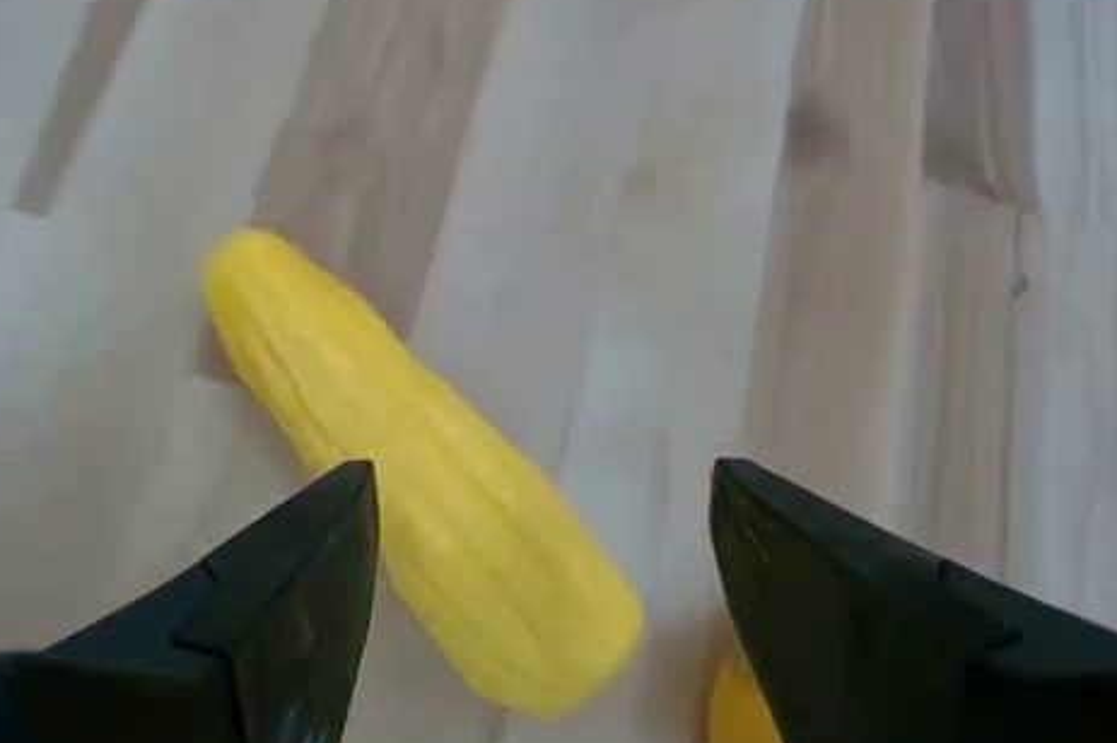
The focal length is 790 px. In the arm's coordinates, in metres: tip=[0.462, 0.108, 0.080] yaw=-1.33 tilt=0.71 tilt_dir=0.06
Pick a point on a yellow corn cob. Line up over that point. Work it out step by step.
Yellow corn cob: pixel (519, 597)
Going straight down, the gripper lands at: (497, 533)
Error right in the image ≈ 0.004 m
Error up in the image ≈ -0.011 m
Image right, in the arm's axes = (cos(yaw), sin(yaw)) = (cos(-1.33), sin(-1.33)) = (0.238, -0.971)
Image up, in the arm's axes = (-sin(yaw), cos(yaw)) = (0.971, 0.238)
Move = error right · image right + error up · image up = 0.004 · (0.238, -0.971) + (-0.011) · (0.971, 0.238) = (-0.010, -0.007) m
New position = tip + move = (0.462, 0.108) + (-0.010, -0.007) = (0.452, 0.101) m
Distance to move = √((-0.010)² + (-0.007)²) = 0.012 m
Lined up already (within 0.02 m)? 0.012 < 0.02, so yes
